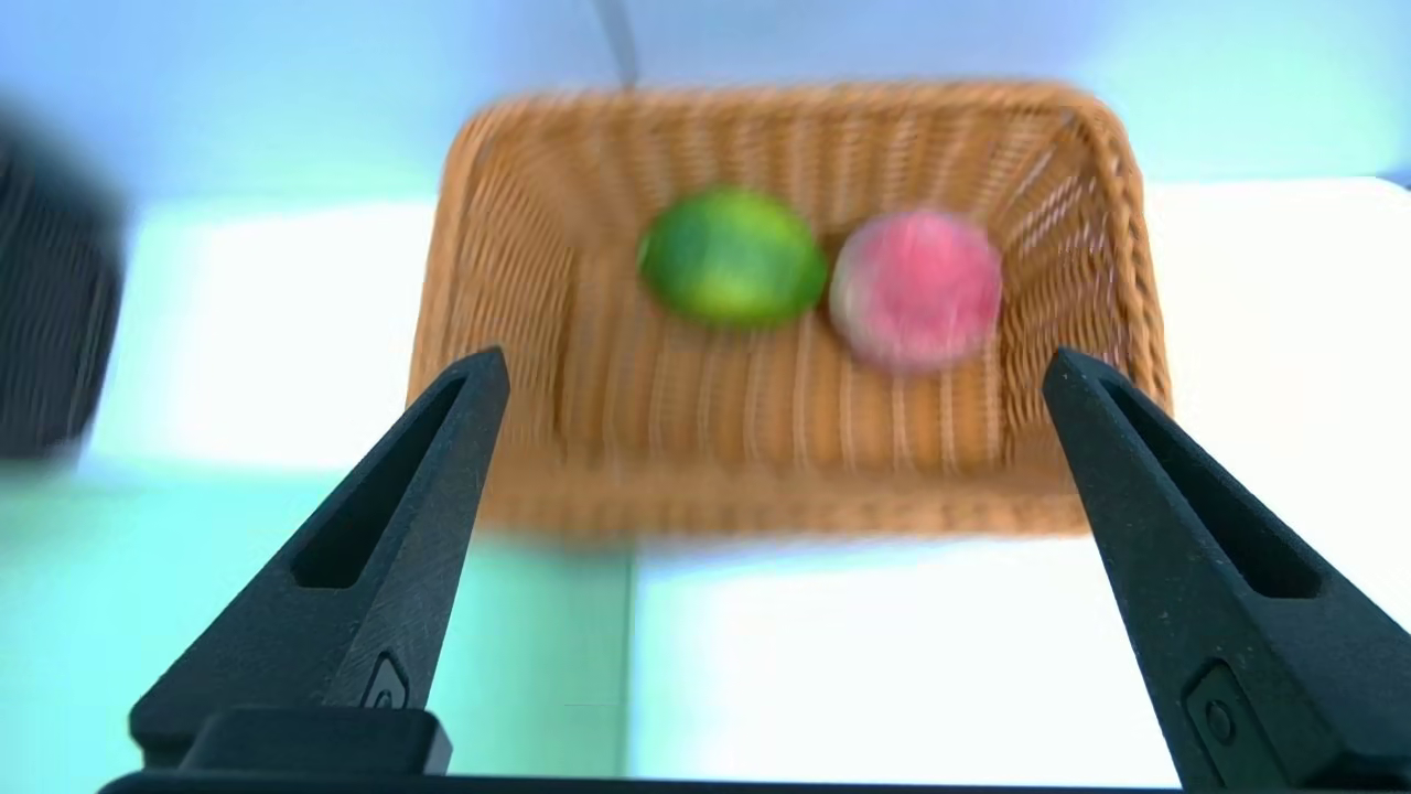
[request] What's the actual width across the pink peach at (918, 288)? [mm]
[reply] around 73 millimeters
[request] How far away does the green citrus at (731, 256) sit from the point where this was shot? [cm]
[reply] around 31.1 centimeters
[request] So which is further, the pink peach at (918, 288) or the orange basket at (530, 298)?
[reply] the orange basket
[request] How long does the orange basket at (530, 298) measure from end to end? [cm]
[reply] around 29.5 centimeters
